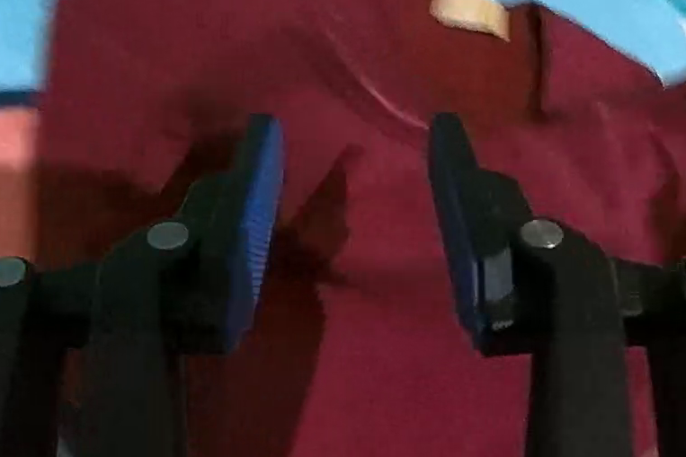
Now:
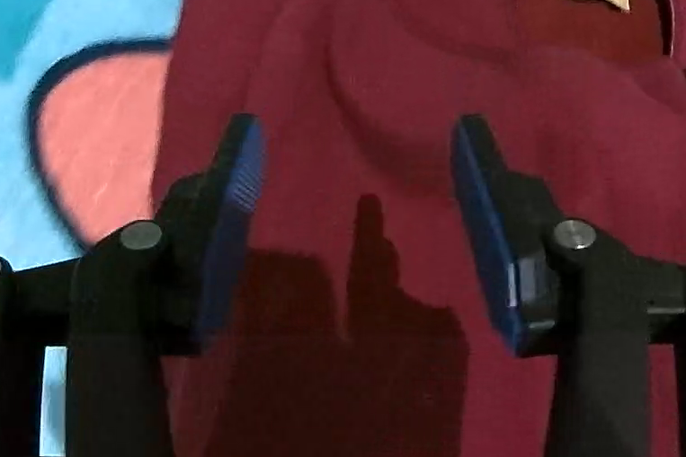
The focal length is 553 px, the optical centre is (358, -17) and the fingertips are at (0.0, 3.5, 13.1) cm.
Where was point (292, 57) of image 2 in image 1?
[165, 111]
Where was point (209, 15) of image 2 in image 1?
[66, 62]
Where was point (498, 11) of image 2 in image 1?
[378, 45]
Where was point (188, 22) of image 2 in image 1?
[43, 71]
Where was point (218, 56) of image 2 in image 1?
[82, 113]
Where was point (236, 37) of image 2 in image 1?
[99, 89]
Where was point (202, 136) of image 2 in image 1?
[78, 203]
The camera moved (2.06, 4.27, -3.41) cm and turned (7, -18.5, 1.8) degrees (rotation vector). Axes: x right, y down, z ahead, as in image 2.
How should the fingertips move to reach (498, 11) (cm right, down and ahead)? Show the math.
In image 1: (378, 45)
Lens distortion: small
Corrected for the turn = (378, 45) rotated by (-7, 18.5, -1.8) degrees = (572, 118)
Shift in y = 118 − 11 = 107 px
Pixels from centre = 118 − (-17) = 135 px
Depth = (focal length × move down − pixels from centre × move ahead) ÷ shift = (553 × 4.27 − 135 × (-3.41)) ÷ 107 = (2361.31 − (-460.35)) ÷ 107 = 2821.66 ÷ 107 = 26.4 cm
Right of the camera = (x − centre x) × depth ÷ focal length = (498 − 358) × 26.4 ÷ 553 = 6.7 cm
Down from the camera = (y − centre y) × depth ÷ focal length = (11 − (-17)) × 26.4 ÷ 553 = 1.3 cm
From the fingertips = (right, down, depth) − fingertips = (6.7, 1.3, 26.4) − (0.0, 3.5, 13.1) = (6.7, -2.2, 13.3) cm
Would the fingertips close on that exact spot? no
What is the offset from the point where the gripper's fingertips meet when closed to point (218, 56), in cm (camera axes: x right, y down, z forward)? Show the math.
In image 1: (82, 113)
Lens distortion: too large to triangulate
Depth ≈ 21.2 cm
Right of the camera ≈ -5.5 cm
Down from the camera ≈ 2.9 cm
From the fingertips = (right, down, depth) − fingertips = (-5.5, 2.9, 21.2) − (0.0, 3.5, 13.1) = (-5.5, -0.6, 8.1) cm
Would the fingertips close on that exact spot? no
